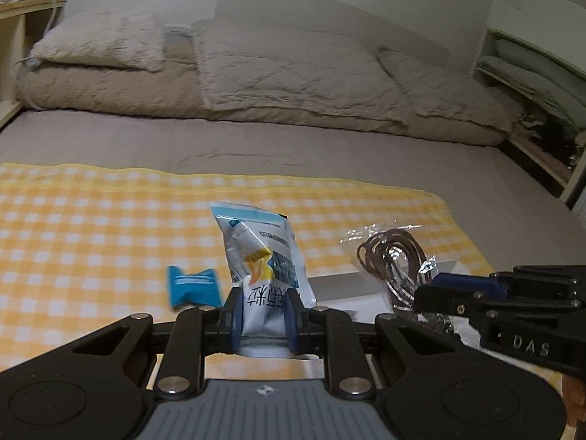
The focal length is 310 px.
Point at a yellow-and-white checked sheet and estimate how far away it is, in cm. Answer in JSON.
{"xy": [46, 254], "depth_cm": 33.4}
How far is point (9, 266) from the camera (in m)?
0.29
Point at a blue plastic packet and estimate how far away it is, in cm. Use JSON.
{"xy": [197, 287], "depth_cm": 35.9}
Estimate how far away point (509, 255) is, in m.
0.57
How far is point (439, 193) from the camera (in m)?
0.72
